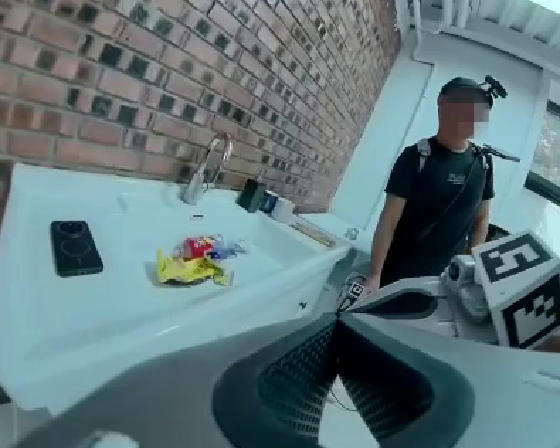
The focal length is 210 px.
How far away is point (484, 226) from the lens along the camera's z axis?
713mm

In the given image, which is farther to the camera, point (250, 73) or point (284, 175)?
point (284, 175)

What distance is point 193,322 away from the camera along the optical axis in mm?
287

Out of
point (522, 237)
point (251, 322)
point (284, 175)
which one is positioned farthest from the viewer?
point (284, 175)

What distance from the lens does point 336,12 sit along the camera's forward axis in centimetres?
73.6

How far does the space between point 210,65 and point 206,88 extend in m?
0.071

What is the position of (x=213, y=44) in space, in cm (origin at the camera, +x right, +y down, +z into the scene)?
(-23.0, -52.5, 53.5)

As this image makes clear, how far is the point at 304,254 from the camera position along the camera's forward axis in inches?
32.18

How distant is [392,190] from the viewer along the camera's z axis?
84.6 cm

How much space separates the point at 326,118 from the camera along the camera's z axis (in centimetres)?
117.3

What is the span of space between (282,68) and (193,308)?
0.884 m

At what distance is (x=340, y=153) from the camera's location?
5.098ft

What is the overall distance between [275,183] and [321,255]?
0.566 m

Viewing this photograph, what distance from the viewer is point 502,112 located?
0.949 m

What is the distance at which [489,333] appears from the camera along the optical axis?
0.097 metres

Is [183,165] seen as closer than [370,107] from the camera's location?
Yes

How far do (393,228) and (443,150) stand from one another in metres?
0.414

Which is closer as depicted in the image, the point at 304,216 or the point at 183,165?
the point at 183,165

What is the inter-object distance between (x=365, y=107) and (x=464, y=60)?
104.0cm

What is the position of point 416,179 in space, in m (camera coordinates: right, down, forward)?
(0.573, -0.191, 0.775)

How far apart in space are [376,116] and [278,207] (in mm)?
1331

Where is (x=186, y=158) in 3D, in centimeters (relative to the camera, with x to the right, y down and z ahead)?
(-31.6, -21.2, 69.8)

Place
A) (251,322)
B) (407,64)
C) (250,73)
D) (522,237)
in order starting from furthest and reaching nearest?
(407,64) → (250,73) → (251,322) → (522,237)
